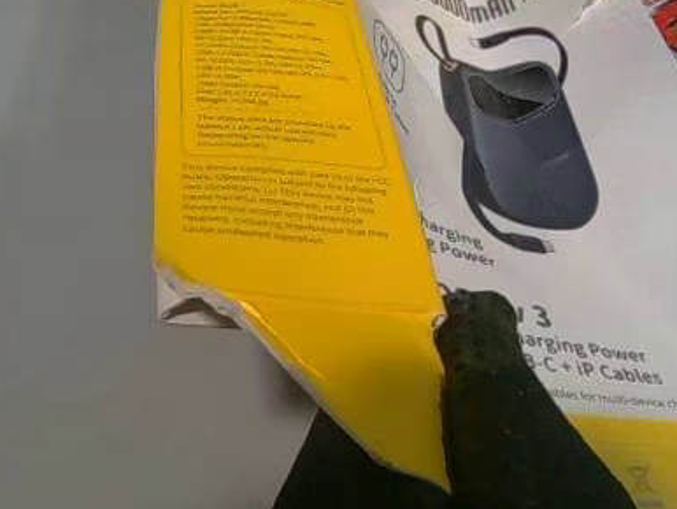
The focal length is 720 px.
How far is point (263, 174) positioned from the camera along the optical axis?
94 millimetres

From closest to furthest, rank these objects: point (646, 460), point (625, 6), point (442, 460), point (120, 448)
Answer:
1. point (442, 460)
2. point (646, 460)
3. point (120, 448)
4. point (625, 6)

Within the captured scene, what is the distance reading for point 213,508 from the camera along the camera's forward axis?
12.7 cm

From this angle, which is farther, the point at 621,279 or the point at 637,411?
the point at 621,279

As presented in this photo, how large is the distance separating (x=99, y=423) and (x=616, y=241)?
111 millimetres

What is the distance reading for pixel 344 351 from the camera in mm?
76

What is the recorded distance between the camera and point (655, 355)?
129 mm

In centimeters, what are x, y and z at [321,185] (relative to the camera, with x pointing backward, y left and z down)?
(-9.5, 0.2, -0.9)

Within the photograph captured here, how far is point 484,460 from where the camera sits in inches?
2.59

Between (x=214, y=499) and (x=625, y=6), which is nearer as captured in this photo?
(x=214, y=499)

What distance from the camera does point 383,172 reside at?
101mm

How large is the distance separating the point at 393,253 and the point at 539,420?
29mm

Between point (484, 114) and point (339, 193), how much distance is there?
0.093 meters

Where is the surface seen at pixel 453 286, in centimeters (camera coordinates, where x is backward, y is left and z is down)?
(-11.6, -1.9, 0.5)

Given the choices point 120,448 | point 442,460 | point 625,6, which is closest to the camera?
point 442,460

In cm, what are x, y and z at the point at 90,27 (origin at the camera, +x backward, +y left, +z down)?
(-22.0, 7.5, -6.8)

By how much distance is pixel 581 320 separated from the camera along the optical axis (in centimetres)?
13.0

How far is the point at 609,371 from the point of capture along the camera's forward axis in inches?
4.80

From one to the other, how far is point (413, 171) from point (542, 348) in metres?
0.039

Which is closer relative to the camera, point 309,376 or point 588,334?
point 309,376

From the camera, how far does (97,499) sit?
5.03 inches

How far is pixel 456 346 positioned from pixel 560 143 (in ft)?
0.336

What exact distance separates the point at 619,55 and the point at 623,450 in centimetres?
10.3
